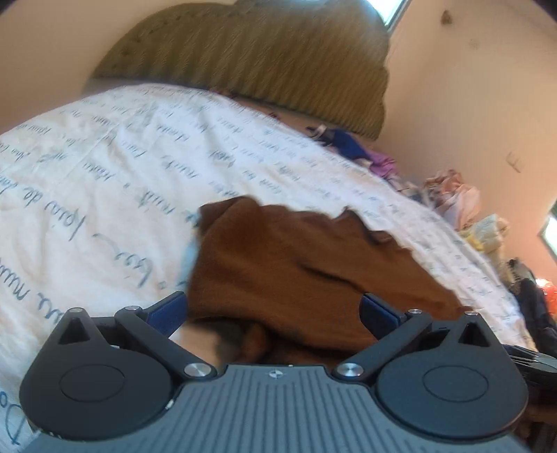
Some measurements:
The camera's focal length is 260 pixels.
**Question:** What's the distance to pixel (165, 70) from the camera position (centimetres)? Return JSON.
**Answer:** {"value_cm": 65}

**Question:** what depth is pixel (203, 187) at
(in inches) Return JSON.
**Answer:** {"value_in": 10}

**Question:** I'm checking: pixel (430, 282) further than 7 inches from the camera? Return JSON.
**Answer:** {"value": true}

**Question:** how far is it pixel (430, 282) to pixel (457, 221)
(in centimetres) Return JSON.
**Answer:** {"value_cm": 62}

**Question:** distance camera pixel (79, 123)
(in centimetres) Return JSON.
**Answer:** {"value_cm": 25}

